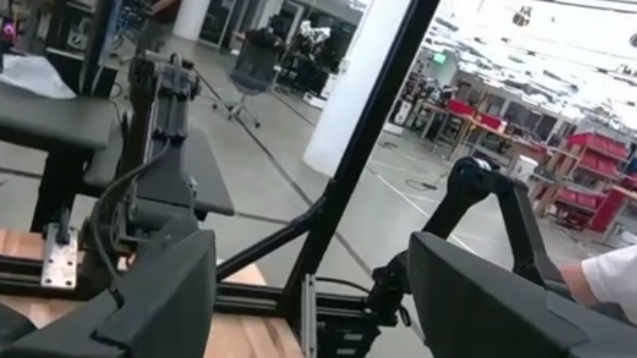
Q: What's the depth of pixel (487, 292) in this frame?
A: 7.7 cm
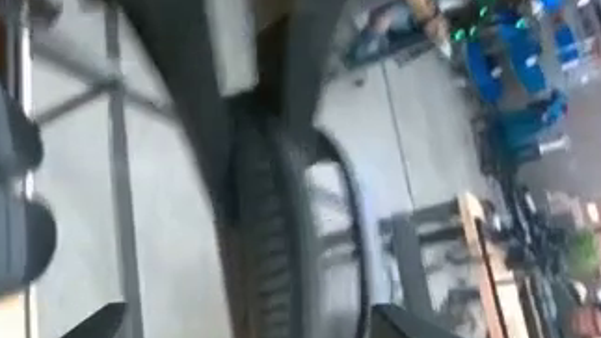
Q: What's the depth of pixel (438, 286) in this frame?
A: 314.3 cm
